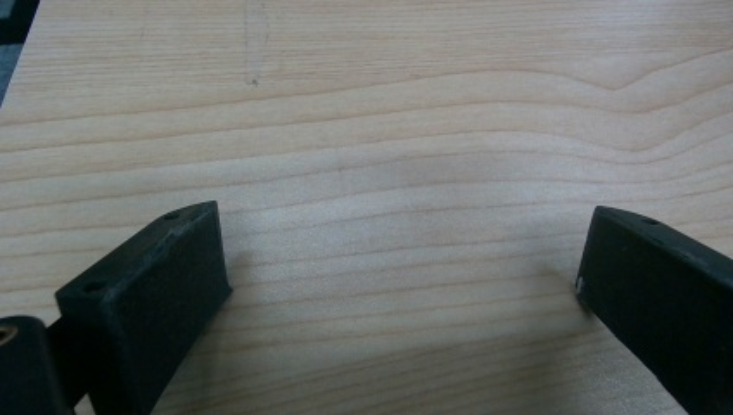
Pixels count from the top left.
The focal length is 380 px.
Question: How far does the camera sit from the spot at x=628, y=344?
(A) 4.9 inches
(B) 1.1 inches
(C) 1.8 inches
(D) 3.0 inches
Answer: (D) 3.0 inches

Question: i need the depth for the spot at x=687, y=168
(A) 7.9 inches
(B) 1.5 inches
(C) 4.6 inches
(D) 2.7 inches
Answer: (C) 4.6 inches

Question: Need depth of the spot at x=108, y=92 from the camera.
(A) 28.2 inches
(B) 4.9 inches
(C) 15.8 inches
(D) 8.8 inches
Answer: (B) 4.9 inches

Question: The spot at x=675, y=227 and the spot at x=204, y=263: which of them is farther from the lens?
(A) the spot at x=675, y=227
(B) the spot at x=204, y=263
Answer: (A) the spot at x=675, y=227

